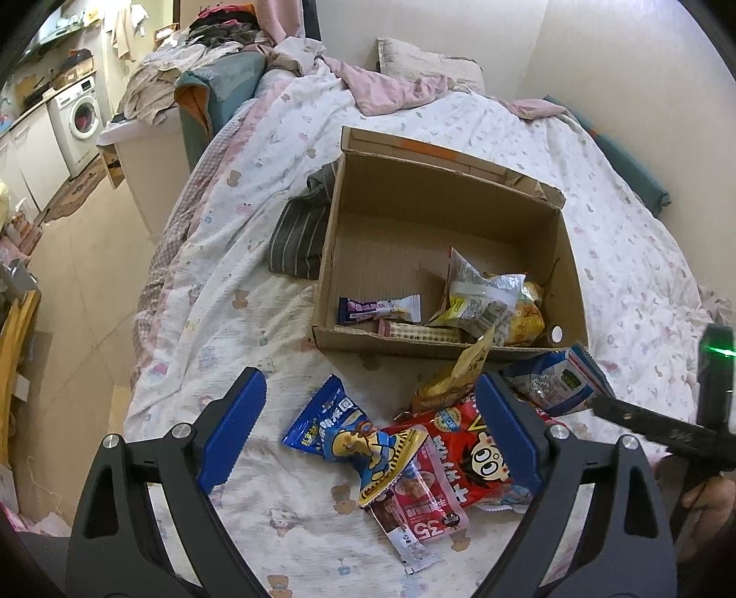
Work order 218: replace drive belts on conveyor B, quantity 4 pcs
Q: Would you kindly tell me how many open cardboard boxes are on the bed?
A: There is one open cardboard box on the bed.
Q: Nearer to camera: the red packet located at column 478, row 455, or the bed located at column 239, row 294?
A: The red packet is nearer the lens.
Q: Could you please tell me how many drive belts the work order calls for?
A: 4 pcs
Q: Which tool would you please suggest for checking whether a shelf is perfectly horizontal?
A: A spirit level
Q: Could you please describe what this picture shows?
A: A gripper is held over a bed with a patterned white cover, where colourful snack packets lie in and in front of an open cardboard box, with a washing machine in the background.
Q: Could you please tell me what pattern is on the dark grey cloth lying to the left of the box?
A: Light stripes
